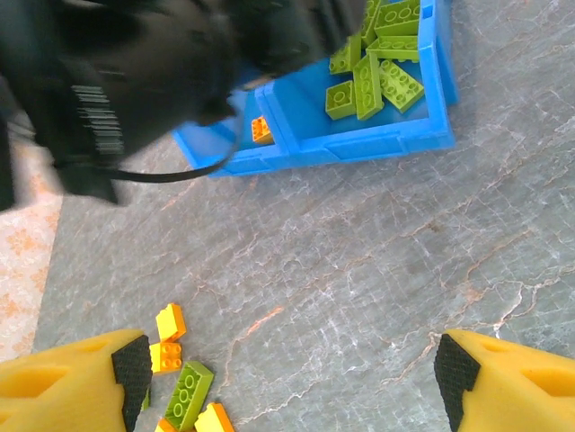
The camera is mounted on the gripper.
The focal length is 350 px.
- To pick up the olive-green lego at (340, 96), how wide is it across (cm)? Leave out the unit.
= 3.3
- Please report the distance between the lens and the olive-green lego at (340, 96). I need it in cm. Leave out the unit.
= 39.8
- Estimate how far from the lens the green lego at (190, 391) is. I need it in cm. Leave out the unit.
= 38.8
